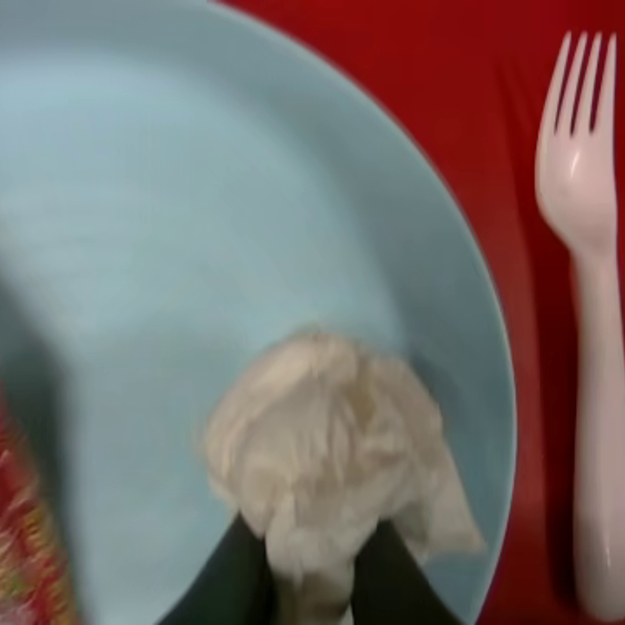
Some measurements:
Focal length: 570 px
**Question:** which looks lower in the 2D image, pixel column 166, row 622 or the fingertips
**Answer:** Pixel column 166, row 622

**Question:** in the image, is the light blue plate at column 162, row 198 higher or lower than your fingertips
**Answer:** Higher

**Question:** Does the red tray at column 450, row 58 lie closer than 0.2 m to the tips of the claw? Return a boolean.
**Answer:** True

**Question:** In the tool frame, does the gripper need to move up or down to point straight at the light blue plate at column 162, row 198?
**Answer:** Up

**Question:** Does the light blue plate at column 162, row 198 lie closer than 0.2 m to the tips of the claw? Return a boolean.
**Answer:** True

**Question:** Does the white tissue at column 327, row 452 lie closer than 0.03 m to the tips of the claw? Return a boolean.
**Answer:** True

